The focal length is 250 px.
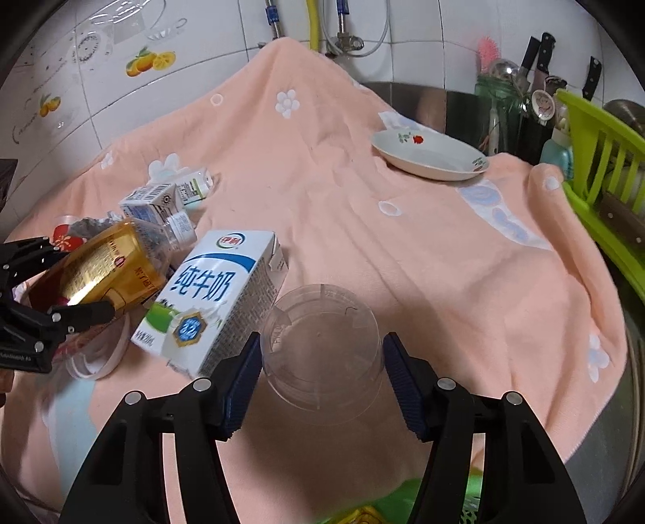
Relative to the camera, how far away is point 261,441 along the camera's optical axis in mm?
112

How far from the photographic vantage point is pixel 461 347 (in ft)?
0.400

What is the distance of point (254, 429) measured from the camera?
0.386ft

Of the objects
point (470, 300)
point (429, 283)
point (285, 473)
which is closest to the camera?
point (285, 473)

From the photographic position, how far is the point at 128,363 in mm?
151

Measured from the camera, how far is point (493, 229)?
0.215m

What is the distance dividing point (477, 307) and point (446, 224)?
0.377ft

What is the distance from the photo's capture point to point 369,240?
0.656 ft

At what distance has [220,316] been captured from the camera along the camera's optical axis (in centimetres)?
12.4

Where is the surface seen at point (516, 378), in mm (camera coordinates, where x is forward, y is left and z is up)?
(104, -117, -63)

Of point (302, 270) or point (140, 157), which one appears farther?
point (140, 157)

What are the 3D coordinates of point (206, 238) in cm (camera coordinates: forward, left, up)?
(17.5, 8.8, 2.8)

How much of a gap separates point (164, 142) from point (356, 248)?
398 mm

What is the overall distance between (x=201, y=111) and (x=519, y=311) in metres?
0.514

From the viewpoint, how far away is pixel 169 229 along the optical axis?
6.31 inches

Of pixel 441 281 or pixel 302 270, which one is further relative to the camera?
pixel 302 270

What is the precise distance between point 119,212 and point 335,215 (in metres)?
0.411
